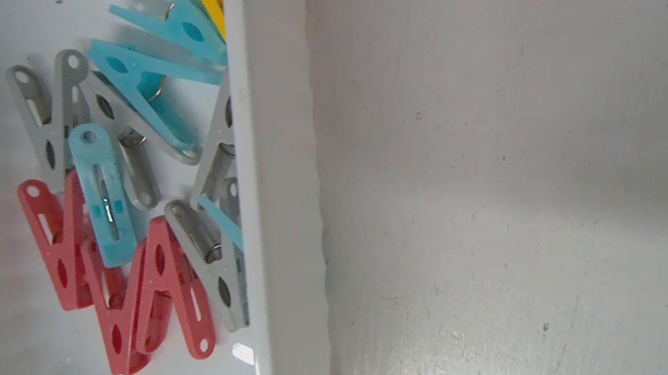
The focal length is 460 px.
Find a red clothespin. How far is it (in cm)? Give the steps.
Location: (67, 228)
Endpoints: (48, 188), (87, 306)
Span in the image = √((87 - 48)² + (306 - 188)²) = 124 px
True span ≈ 5.0 cm
Distance from the camera = focal length × true span / span in the image = 460 × 5.0 / 124 = 18.5 cm
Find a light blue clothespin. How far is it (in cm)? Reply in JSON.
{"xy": [90, 142], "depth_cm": 17.9}
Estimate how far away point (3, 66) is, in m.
0.199
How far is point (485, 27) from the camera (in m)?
0.167
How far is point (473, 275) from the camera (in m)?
0.173
